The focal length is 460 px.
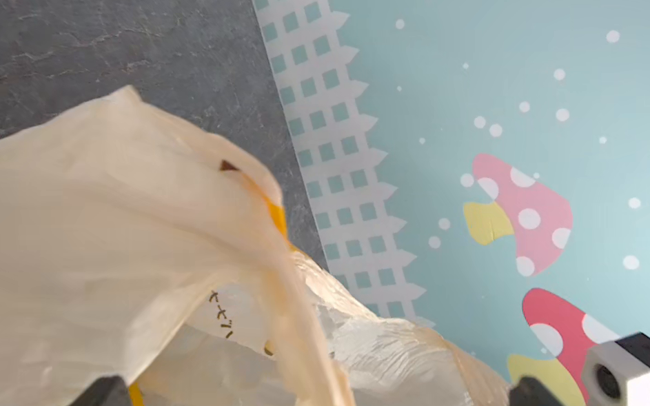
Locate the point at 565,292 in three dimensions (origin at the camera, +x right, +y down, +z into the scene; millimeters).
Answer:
(381, 127, 768)

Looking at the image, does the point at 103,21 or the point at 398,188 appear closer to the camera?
the point at 103,21

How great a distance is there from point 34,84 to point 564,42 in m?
0.689

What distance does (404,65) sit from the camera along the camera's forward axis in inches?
30.47

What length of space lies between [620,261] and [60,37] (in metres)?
0.804

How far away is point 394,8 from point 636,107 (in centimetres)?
38.4

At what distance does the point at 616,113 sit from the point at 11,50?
76.2 centimetres

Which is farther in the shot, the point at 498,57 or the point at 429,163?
the point at 429,163

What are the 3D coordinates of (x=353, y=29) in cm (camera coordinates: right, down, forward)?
(5.0, -29.0, 79.4)

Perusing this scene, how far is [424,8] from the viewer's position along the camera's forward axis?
73.6cm

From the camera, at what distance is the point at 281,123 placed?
0.827 meters

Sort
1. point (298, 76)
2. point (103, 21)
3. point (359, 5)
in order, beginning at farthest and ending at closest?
1. point (298, 76)
2. point (359, 5)
3. point (103, 21)

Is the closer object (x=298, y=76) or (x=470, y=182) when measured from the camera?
(x=470, y=182)

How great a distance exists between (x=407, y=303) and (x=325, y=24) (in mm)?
503

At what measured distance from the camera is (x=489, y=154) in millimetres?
758

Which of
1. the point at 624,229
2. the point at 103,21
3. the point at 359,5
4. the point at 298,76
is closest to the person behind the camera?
the point at 103,21

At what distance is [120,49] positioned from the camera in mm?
534

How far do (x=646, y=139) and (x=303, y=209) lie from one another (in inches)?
21.07

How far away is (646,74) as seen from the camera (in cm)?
64.1

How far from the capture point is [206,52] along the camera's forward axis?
67.4cm

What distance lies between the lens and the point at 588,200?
71.6 cm

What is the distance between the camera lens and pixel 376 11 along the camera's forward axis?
77.0cm

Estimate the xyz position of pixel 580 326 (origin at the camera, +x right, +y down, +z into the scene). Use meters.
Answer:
(0.404, 0.176, 0.772)
